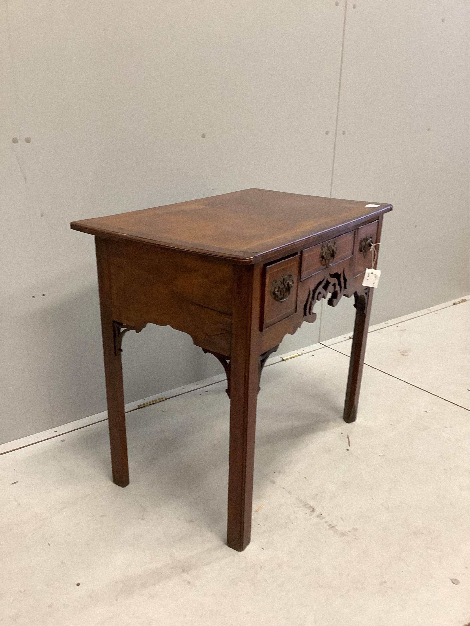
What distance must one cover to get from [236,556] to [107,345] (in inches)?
25.8

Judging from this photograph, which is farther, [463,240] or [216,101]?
[463,240]

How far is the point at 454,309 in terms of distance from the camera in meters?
3.14

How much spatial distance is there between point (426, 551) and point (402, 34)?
2.15 meters

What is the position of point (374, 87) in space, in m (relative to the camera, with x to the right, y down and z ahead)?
(0.63, -1.01, 2.37)

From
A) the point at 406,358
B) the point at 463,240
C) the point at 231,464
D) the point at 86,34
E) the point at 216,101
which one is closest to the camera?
the point at 231,464

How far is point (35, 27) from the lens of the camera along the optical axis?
58.1 inches

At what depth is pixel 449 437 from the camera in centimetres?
187

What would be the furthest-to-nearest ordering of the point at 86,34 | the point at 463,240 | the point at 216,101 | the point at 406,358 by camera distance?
the point at 463,240 → the point at 406,358 → the point at 216,101 → the point at 86,34

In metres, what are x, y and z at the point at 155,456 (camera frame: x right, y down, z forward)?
(-0.26, 0.47, 1.73)

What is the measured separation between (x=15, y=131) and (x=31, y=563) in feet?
3.84

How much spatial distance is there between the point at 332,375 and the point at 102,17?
62.4 inches

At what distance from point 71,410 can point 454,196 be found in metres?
2.35

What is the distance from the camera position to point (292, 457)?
1745 mm

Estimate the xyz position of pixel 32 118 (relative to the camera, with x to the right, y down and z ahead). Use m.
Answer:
(-0.59, -0.57, 1.54)

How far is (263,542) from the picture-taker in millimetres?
1396

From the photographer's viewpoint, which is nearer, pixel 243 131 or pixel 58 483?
pixel 58 483

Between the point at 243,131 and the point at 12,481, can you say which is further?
the point at 243,131

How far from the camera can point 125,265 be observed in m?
1.34

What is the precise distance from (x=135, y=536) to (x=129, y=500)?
0.15 metres

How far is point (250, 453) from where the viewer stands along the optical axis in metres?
1.31

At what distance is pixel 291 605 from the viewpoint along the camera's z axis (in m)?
1.21

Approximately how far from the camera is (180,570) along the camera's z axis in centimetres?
130
